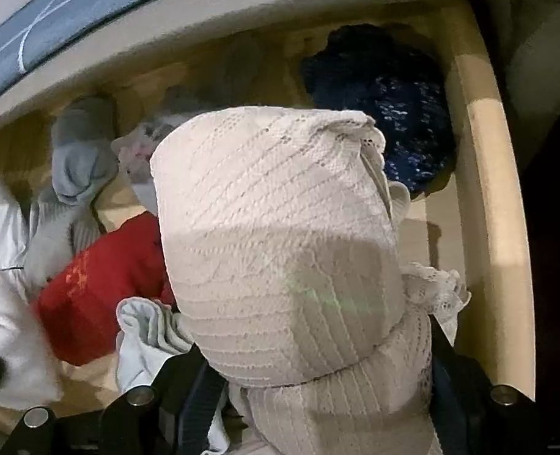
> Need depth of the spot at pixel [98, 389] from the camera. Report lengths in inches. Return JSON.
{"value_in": 9.8}
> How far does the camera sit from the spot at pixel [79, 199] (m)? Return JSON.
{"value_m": 0.262}
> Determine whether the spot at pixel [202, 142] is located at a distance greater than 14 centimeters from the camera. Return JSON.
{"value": false}
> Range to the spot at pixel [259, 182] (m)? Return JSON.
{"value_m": 0.089}
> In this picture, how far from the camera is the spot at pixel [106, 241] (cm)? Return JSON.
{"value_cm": 21.4}
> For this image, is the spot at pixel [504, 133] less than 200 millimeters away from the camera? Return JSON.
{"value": true}
